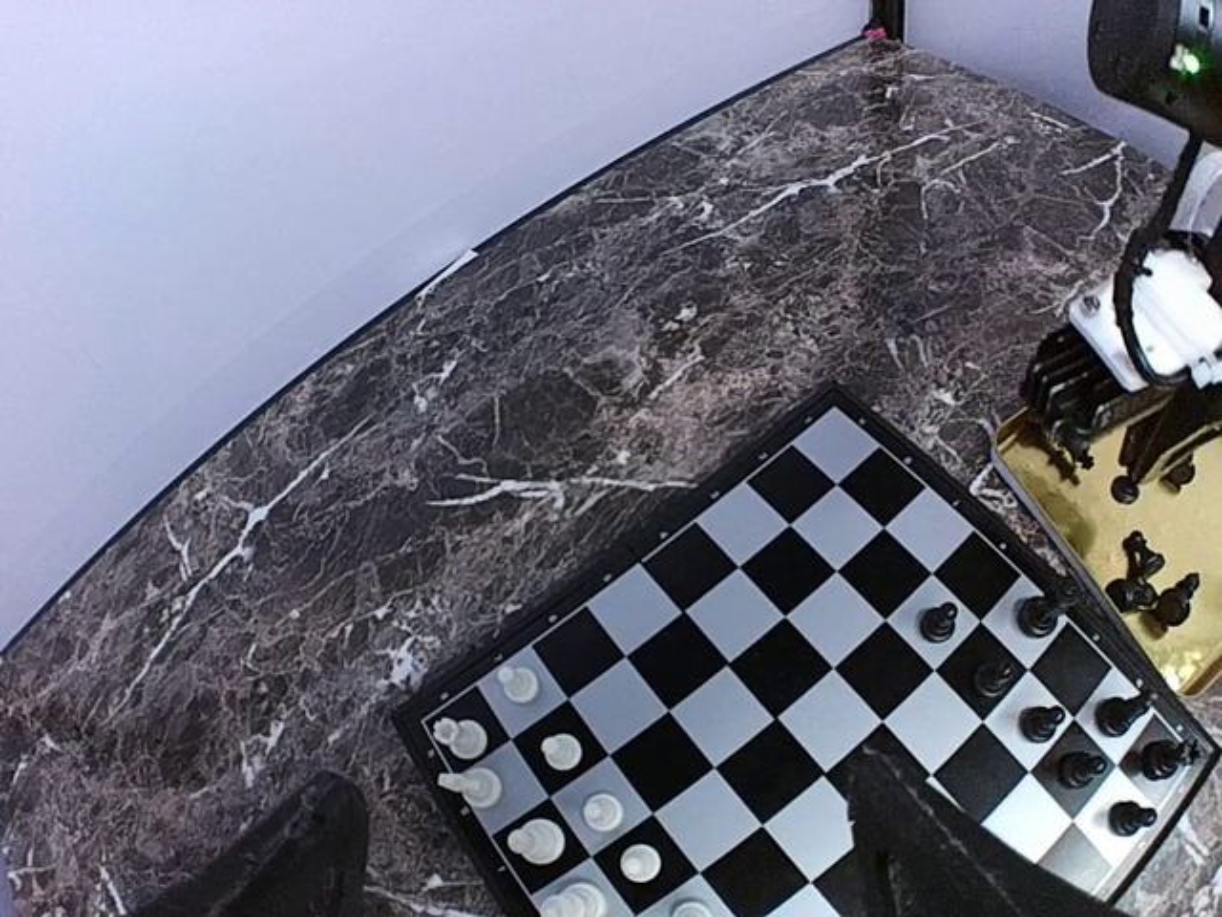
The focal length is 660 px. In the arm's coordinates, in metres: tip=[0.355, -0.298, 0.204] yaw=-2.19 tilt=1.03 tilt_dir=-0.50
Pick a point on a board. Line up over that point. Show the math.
Board: at (732, 654)
Spot straight below the gripper: (693, 832)
Offset right in the image ≈ 0.020 m
Offset up in the image ≈ 0.075 m
Image right, in the arm's axes = (cos(yaw), sin(yaw)) = (cos(-2.19), sin(-2.19)) = (-0.580, -0.814)
Image up, in the arm's axes = (-sin(yaw), cos(yaw)) = (0.814, -0.580)
Move = offset right × image right + offset up × image up = 0.020 × (-0.580, -0.814) + 0.075 × (0.814, -0.580) = (0.049, -0.060) m
New position = tip + move = (0.355, -0.298) + (0.049, -0.060) = (0.404, -0.358) m
Distance to move = √(0.049² + (-0.060)²) = 0.077 m
Lined up to begin with (within 0.02 m)? 0.077 ≥ 0.02, so no
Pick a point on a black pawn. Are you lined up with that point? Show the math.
Black pawn: at (940, 619)
Spot straight below the gripper: (693, 832)
Offset right in the image ≈ 0.112 m
Offset up in the image ≈ 0.075 m
Image right, in the arm's axes = (cos(yaw), sin(yaw)) = (cos(-2.19), sin(-2.19)) = (-0.580, -0.814)
Image up, in the arm's axes = (-sin(yaw), cos(yaw)) = (0.814, -0.580)
Move = offset right × image right + offset up × image up = 0.112 × (-0.580, -0.814) + 0.075 × (0.814, -0.580) = (-0.004, -0.135) m
New position = tip + move = (0.355, -0.298) + (-0.004, -0.135) = (0.351, -0.433) m
Distance to move = √((-0.004)² + (-0.135)²) = 0.135 m
Lined up (within 0.02 m)? 0.135 ≥ 0.02, so no
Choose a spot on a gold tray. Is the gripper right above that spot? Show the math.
Gold tray: at (1079, 514)
Spot straight below the gripper: (693, 832)
Offset right in the image ≈ 0.211 m
Offset up in the image ≈ 0.121 m
Image right, in the arm's axes = (cos(yaw), sin(yaw)) = (cos(-2.19), sin(-2.19)) = (-0.580, -0.814)
Image up, in the arm's axes = (-sin(yaw), cos(yaw)) = (0.814, -0.580)
Move = offset right × image right + offset up × image up = 0.211 × (-0.580, -0.814) + 0.121 × (0.814, -0.580) = (-0.024, -0.242) m
New position = tip + move = (0.355, -0.298) + (-0.024, -0.242) = (0.331, -0.540) m
Distance to move = √((-0.024)² + (-0.242)²) = 0.243 m
Lined up (within 0.02 m)? 0.243 ≥ 0.02, so no
